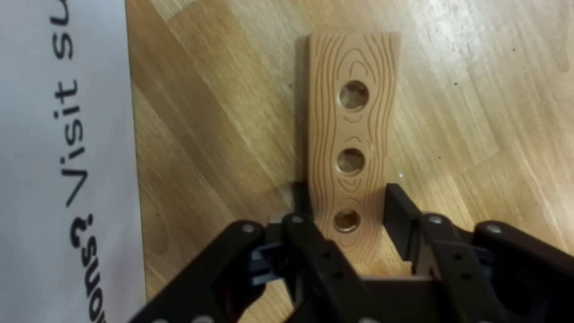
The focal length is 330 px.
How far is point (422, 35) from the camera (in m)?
0.144
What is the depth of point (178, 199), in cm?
16.4
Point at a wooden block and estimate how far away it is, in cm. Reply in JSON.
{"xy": [352, 130], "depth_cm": 14.4}
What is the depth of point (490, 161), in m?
0.165
